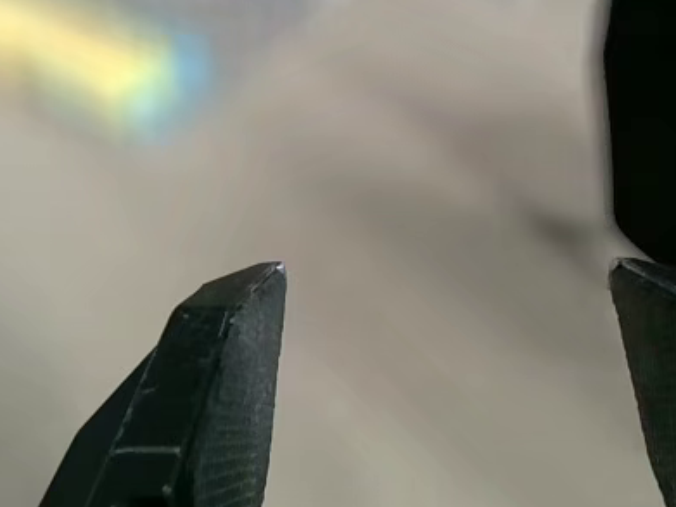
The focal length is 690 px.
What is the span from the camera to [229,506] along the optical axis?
0.232 ft

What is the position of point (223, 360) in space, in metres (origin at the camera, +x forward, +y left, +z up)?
(0.071, 0.012, -0.011)

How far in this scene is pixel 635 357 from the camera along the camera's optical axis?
3.70 inches

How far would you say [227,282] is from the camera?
0.088 m

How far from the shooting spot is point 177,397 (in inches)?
2.63

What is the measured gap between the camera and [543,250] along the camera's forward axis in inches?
12.01

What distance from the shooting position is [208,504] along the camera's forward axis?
6.6 cm

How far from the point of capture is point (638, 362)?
9.2 cm

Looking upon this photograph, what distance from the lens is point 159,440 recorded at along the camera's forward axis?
2.50 inches

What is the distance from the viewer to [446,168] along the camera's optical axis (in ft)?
1.112
